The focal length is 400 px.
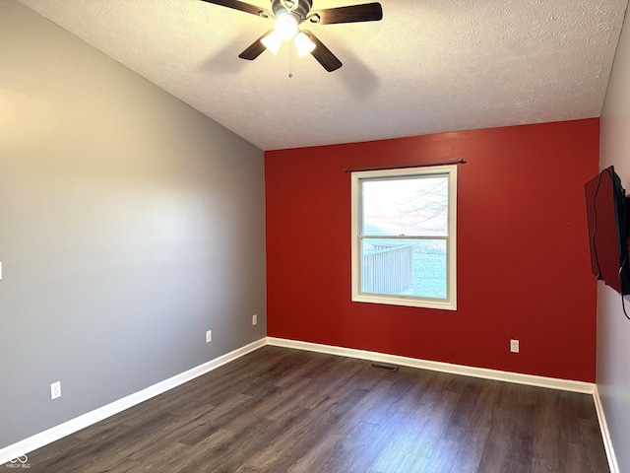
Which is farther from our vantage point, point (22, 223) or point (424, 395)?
point (424, 395)

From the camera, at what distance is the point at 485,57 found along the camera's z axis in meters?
2.68

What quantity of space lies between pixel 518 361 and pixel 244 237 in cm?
307

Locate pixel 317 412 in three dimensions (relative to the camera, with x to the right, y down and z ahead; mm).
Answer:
(20, 1399, 3184)

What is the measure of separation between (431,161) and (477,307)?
1508 millimetres

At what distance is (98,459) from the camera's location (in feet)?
8.35

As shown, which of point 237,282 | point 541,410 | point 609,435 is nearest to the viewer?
point 609,435

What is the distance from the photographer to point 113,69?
10.5 ft

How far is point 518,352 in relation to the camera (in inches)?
146

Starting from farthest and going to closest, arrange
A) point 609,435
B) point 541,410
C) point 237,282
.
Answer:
1. point 237,282
2. point 541,410
3. point 609,435

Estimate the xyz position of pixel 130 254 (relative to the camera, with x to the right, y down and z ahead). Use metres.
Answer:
(-1.54, 0.15, 3.33)

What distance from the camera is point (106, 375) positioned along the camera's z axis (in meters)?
3.14

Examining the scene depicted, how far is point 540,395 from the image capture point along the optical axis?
11.2 ft

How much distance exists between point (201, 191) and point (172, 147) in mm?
518

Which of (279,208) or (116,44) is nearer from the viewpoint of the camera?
(116,44)

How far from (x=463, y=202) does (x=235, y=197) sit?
2.40 metres

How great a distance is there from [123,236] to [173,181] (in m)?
0.73

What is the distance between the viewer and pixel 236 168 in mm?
4484

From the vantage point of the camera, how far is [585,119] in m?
3.40

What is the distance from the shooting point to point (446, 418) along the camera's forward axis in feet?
10.1

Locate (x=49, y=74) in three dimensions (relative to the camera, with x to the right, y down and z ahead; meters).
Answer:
(-1.84, -1.12, 2.77)

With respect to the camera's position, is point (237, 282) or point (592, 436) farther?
point (237, 282)

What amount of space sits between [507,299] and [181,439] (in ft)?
9.85
